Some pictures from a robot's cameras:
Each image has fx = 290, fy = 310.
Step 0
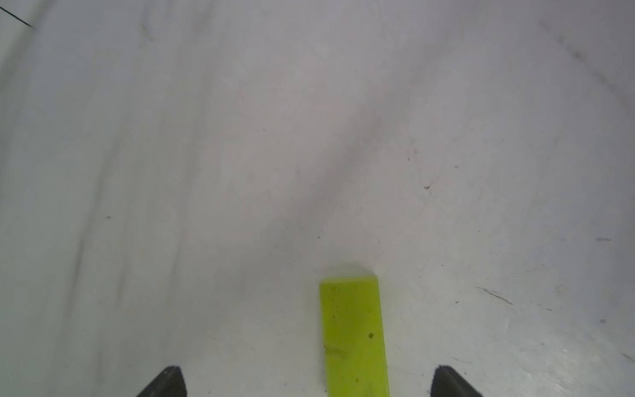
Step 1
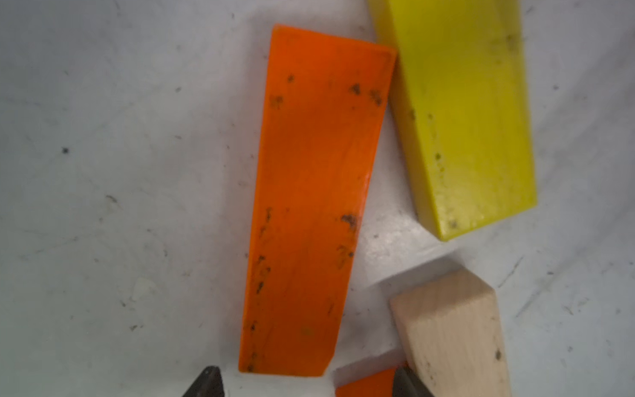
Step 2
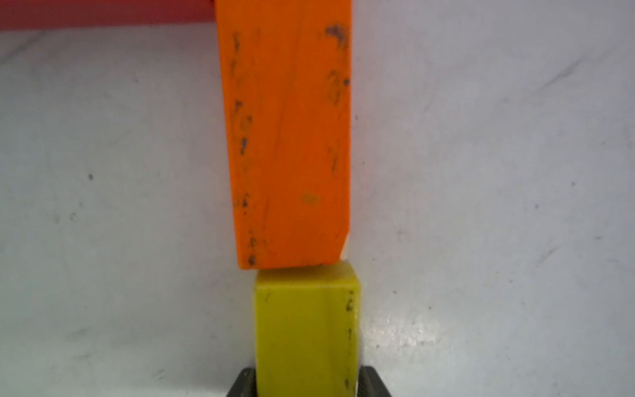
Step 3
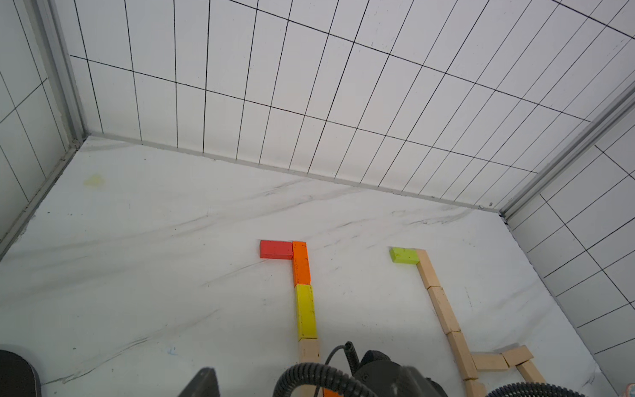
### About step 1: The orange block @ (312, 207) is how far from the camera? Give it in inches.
3.0

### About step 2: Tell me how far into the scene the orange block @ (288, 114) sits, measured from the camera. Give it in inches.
2.3

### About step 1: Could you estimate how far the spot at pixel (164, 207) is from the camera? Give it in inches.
3.2

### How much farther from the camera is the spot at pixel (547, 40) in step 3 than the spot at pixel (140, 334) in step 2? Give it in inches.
20.6

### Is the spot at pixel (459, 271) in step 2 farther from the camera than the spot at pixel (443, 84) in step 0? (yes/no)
No.

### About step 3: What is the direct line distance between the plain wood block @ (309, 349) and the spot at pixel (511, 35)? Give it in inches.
25.7

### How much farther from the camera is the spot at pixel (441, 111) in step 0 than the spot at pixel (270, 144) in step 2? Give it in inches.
3.5

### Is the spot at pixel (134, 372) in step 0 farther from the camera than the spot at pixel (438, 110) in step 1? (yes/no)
Yes.

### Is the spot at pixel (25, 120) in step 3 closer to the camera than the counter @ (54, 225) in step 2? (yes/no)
No.

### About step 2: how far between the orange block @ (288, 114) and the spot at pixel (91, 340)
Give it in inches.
3.4

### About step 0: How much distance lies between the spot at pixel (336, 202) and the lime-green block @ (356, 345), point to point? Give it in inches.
2.6

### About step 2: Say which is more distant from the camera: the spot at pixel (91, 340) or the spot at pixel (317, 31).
spot at pixel (91, 340)

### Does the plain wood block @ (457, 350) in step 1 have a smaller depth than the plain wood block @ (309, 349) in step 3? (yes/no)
Yes.

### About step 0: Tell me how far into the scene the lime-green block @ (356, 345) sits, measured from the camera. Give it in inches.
5.2

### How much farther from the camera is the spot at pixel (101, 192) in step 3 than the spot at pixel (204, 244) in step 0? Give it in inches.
13.0

